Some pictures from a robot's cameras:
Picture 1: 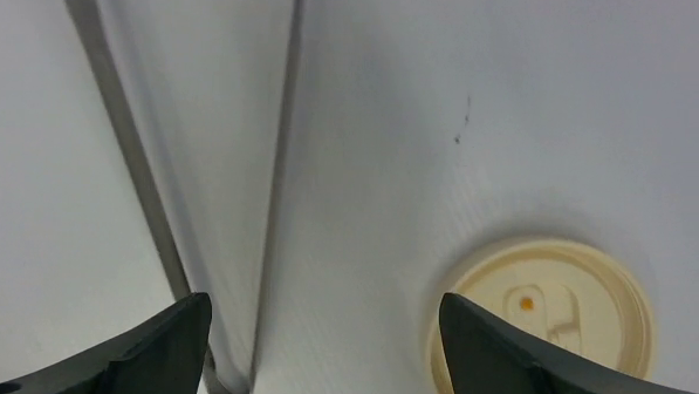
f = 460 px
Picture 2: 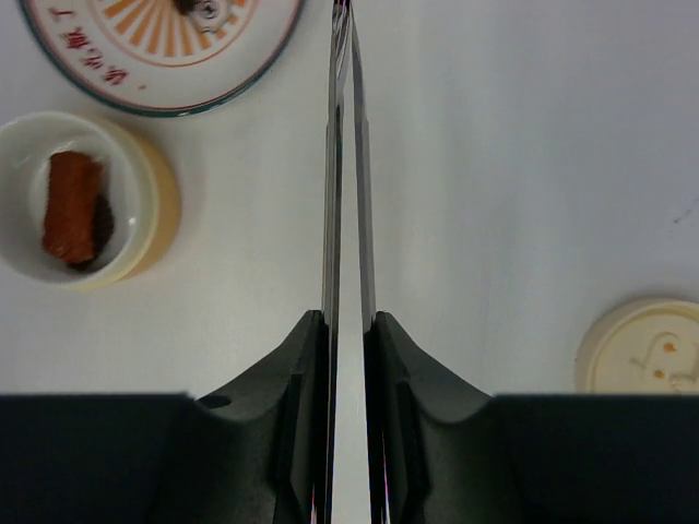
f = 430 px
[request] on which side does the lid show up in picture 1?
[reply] Right.
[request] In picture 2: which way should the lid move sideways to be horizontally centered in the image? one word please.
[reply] Left.
